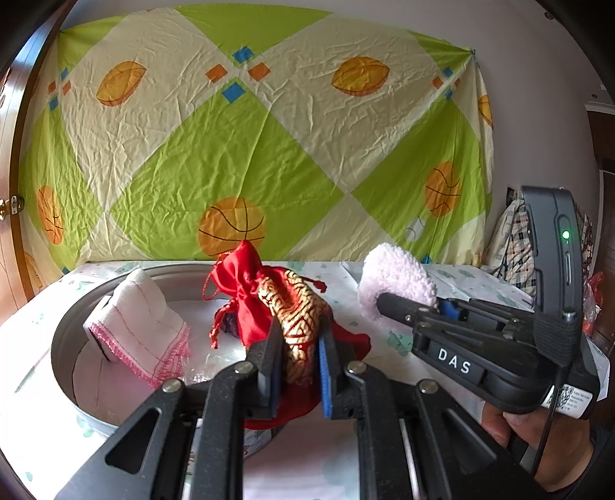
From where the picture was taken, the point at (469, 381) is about 0.075m away.
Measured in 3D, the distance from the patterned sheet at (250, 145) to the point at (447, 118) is 0.531m.
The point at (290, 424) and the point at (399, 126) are 0.593m apart.
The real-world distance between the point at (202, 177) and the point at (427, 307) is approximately 0.446m.
